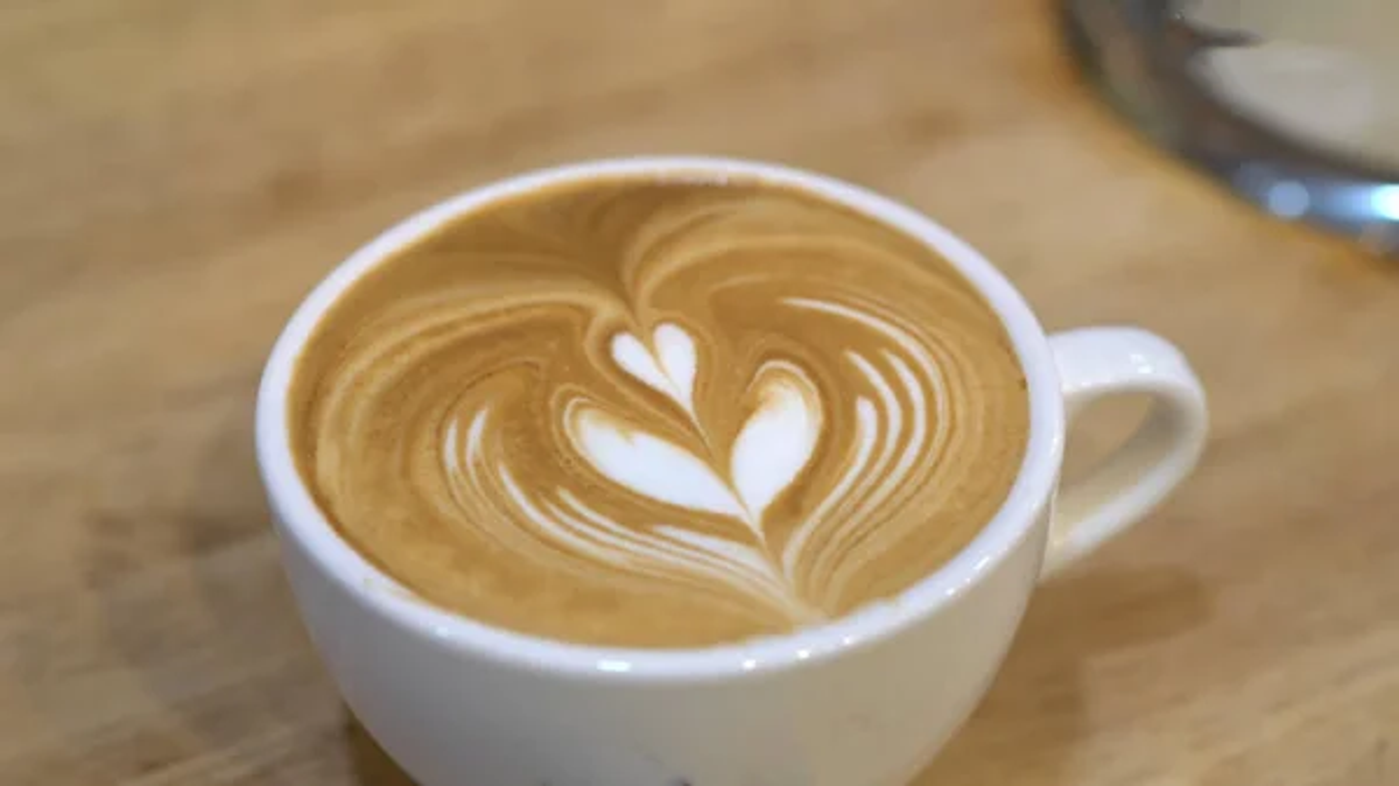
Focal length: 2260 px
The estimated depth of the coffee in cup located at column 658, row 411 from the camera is 28 centimeters.
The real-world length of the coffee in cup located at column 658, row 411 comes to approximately 9 centimeters.
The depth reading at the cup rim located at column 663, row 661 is 24 centimeters.
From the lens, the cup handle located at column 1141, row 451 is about 30 centimeters away.
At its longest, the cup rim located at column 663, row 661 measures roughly 9 centimeters.
